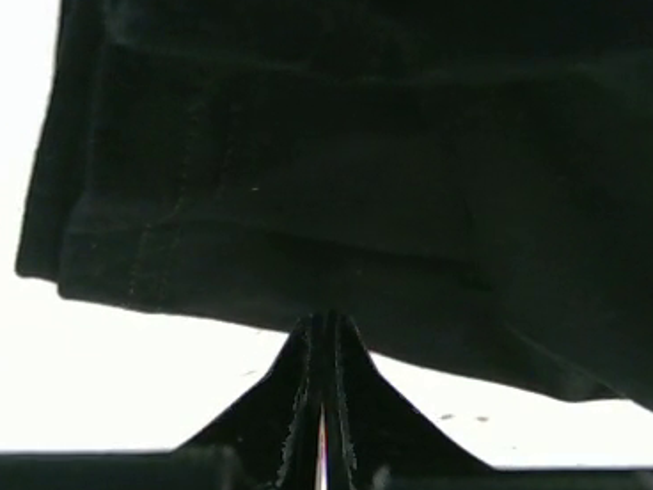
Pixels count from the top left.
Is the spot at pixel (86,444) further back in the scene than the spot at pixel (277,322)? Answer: yep
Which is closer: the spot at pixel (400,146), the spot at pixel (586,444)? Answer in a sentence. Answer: The spot at pixel (400,146) is closer.
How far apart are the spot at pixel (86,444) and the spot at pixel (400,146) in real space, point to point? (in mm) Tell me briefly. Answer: Just about 196 mm.
